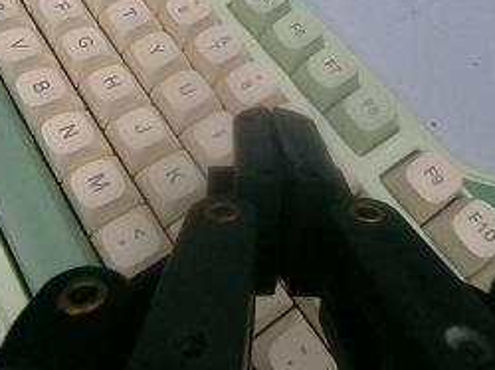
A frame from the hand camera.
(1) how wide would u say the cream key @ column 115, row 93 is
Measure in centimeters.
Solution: 1.6cm
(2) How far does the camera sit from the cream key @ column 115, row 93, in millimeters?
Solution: 135mm
